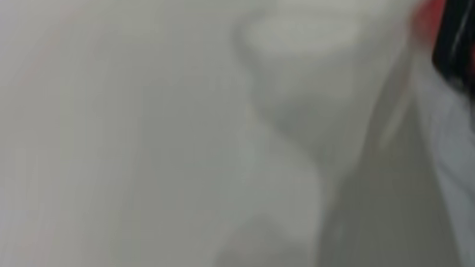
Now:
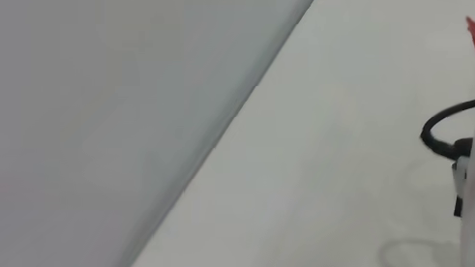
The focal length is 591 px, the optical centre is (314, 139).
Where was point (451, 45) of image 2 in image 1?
out of view
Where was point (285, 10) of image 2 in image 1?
out of view
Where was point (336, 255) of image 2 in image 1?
[244, 1]
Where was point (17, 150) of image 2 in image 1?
out of view
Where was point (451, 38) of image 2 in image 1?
out of view
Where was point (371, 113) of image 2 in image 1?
out of view
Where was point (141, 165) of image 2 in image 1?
out of view
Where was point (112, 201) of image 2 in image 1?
out of view
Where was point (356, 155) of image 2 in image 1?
out of view
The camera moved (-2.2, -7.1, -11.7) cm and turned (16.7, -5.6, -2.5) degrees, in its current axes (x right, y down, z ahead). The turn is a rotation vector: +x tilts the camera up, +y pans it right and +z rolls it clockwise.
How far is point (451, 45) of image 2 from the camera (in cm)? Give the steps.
Same point in image 1: out of view, so can't triangulate
Estimated depth ≈ 70.3 cm
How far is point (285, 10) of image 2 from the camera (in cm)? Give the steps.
Same point in image 1: out of view, so can't triangulate
Estimated depth ≈ 67.7 cm
